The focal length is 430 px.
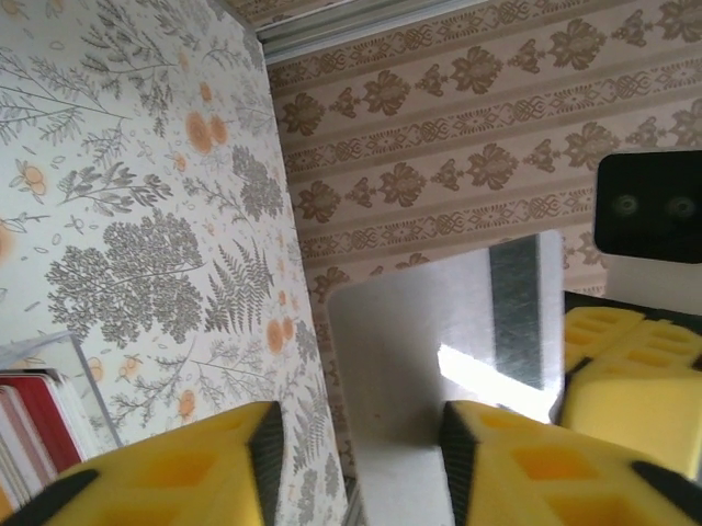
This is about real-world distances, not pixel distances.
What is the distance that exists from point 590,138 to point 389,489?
634 millimetres

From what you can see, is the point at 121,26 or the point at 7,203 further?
the point at 121,26

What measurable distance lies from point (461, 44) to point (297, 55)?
25.1cm

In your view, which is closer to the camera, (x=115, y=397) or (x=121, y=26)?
(x=115, y=397)

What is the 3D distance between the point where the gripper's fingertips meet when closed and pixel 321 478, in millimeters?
544

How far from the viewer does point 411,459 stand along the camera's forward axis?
3.69 inches

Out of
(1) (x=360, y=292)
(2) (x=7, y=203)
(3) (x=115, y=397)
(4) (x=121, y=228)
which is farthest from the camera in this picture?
(4) (x=121, y=228)

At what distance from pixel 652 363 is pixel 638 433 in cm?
2.0

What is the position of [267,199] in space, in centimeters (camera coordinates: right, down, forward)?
(-11.2, -8.1, 54.5)

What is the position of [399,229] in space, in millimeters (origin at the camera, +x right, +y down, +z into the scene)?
(69, -53, 661)

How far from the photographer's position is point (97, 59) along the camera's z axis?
0.985ft

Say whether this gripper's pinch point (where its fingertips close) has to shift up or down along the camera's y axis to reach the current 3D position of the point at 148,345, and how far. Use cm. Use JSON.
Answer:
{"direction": "down", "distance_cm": 2.5}

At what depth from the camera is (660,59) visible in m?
0.565

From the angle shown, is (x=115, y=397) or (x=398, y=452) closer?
(x=398, y=452)

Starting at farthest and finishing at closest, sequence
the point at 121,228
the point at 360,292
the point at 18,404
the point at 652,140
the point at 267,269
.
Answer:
the point at 652,140, the point at 267,269, the point at 121,228, the point at 18,404, the point at 360,292

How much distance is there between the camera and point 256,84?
0.568 m

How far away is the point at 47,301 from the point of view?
23.6 centimetres

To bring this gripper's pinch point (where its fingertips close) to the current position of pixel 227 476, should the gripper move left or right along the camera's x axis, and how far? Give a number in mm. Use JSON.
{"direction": "left", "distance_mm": 20}

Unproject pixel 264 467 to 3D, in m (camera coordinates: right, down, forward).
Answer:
(-0.016, 0.037, 0.077)

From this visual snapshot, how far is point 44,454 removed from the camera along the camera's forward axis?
151mm

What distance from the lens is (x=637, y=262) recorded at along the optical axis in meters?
0.167

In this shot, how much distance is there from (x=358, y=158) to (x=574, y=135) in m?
0.312

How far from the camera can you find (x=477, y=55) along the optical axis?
0.614 m

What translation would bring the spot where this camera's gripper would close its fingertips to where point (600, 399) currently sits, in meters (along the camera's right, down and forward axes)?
(0.058, -0.001, 0.009)

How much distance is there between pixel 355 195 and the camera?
0.673 meters

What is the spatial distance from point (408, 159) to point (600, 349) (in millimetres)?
559

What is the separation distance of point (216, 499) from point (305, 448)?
1.716 feet
